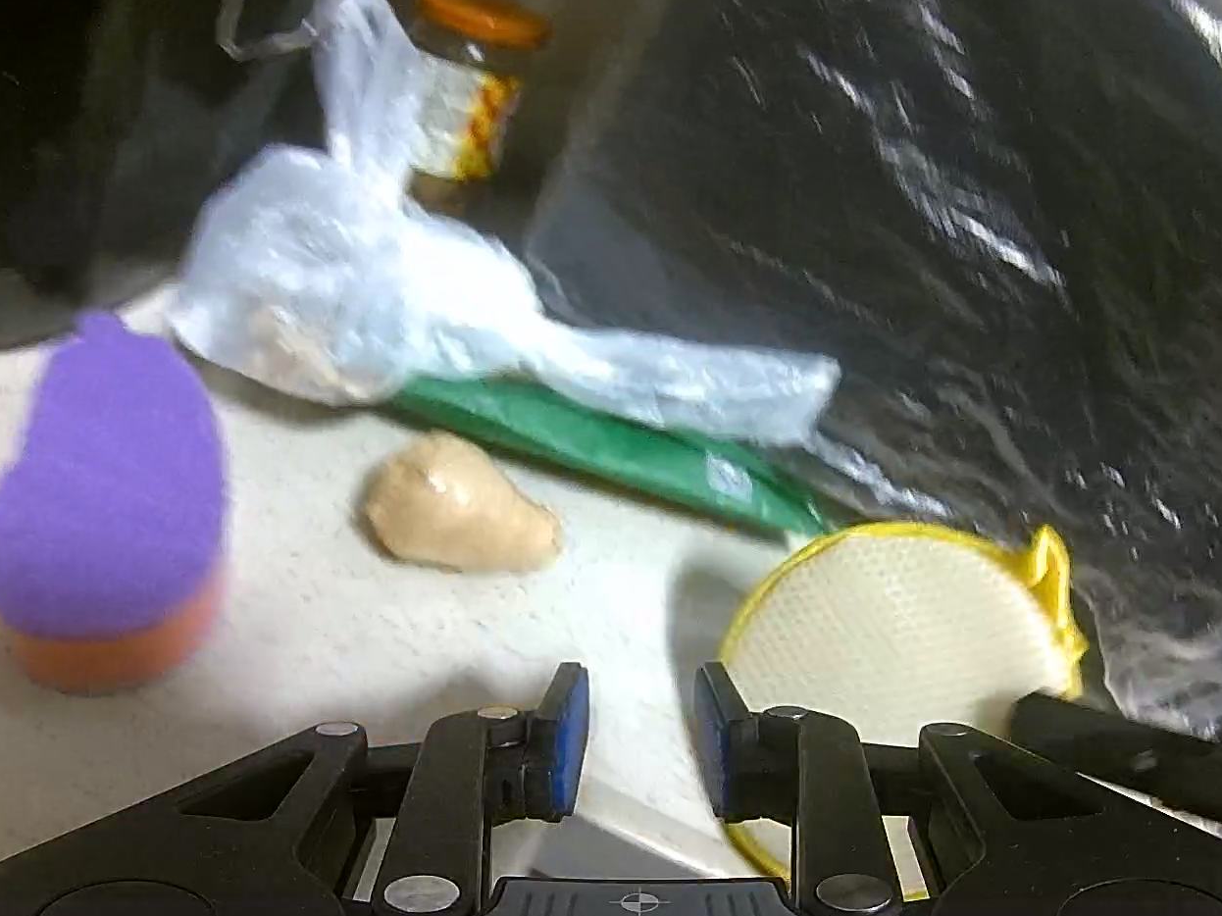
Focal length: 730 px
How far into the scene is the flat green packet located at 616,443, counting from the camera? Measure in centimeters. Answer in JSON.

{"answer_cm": 25.7}

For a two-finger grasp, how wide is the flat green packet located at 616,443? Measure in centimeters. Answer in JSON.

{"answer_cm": 2.4}

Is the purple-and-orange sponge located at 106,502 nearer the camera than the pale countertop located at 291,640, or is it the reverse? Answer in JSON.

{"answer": "purple-and-orange sponge"}

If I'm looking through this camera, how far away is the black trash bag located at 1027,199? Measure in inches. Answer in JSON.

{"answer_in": 8.1}

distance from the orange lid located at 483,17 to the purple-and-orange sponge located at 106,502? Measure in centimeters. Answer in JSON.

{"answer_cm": 26.5}

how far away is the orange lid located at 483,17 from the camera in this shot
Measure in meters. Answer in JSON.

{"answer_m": 0.276}

